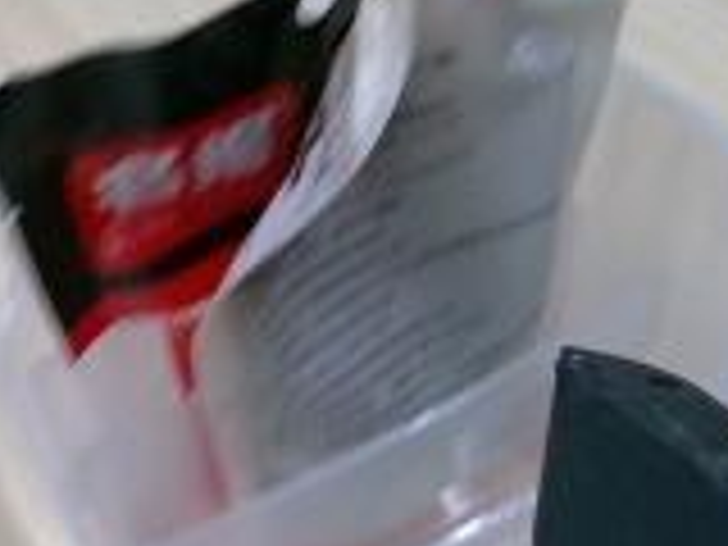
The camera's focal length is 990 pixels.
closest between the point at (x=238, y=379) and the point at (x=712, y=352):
the point at (x=238, y=379)
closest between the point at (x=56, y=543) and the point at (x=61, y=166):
the point at (x=61, y=166)
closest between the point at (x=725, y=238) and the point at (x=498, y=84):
the point at (x=498, y=84)
